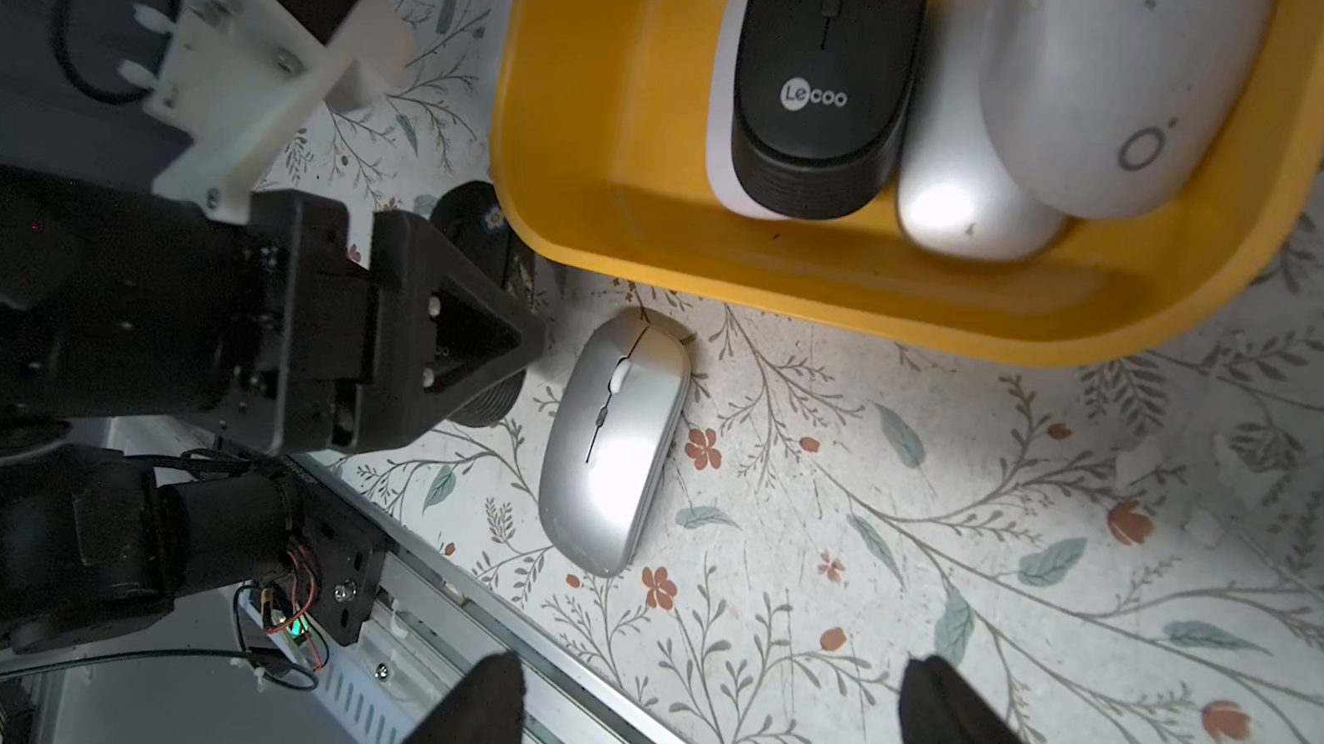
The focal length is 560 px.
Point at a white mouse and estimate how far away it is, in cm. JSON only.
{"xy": [1129, 12], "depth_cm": 13.4}
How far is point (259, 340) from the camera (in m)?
0.154
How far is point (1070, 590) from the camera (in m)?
0.191
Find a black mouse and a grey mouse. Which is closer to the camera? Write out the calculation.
Black mouse: pixel (828, 44), depth ≈ 18.1 cm
Grey mouse: pixel (621, 403), depth ≈ 24.6 cm
Depths: 18.1 < 24.6
Answer: black mouse
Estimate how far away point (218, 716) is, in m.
0.415
